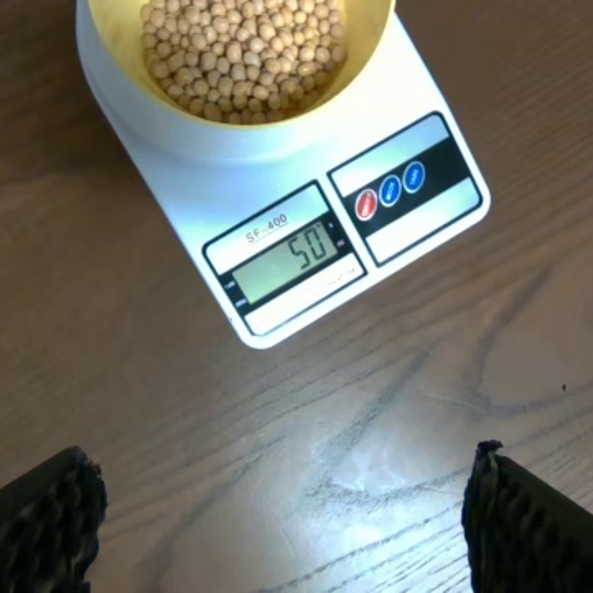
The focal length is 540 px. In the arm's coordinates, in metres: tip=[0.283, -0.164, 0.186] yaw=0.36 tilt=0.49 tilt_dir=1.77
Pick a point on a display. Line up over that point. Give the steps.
Display: pixel (305, 249)
Spot straight below the gripper: (256, 369)
Gap right in the image ~ 0.023 m
Gap up in the image ~ 0.062 m
Image right, in the arm's axes = (cos(yaw), sin(yaw)) = (cos(0.36), sin(0.36)) = (0.936, 0.352)
Image up, in the arm's axes = (-sin(yaw), cos(yaw)) = (-0.352, 0.936)
Move = gap right * image right + gap up * image up = 0.023 * (0.936, 0.352) + 0.062 * (-0.352, 0.936) = (0.000, 0.066) m
New position = tip + move = (0.283, -0.164) + (0.000, 0.066) = (0.283, -0.098) m
Length of the move = sqrt(0.000**2 + 0.066**2) = 0.066 m
Lined up before the move (within 0.02 m)? 0.066 >= 0.02, so no
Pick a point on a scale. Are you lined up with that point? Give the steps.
Scale: pixel (308, 205)
Spot straight below the gripper: (256, 369)
Gap right in the image ~ 0.024 m
Gap up in the image ~ 0.084 m
Image right, in the arm's axes = (cos(yaw), sin(yaw)) = (cos(0.36), sin(0.36)) = (0.936, 0.352)
Image up, in the arm's axes = (-sin(yaw), cos(yaw)) = (-0.352, 0.936)
Move = gap right * image right + gap up * image up = 0.024 * (0.936, 0.352) + 0.084 * (-0.352, 0.936) = (-0.007, 0.087) m
New position = tip + move = (0.283, -0.164) + (-0.007, 0.087) = (0.276, -0.077) m
Length of the move = sqrt((-0.007)**2 + 0.087**2) = 0.087 m
Lined up (within 0.02 m)? 0.087 >= 0.02, so no
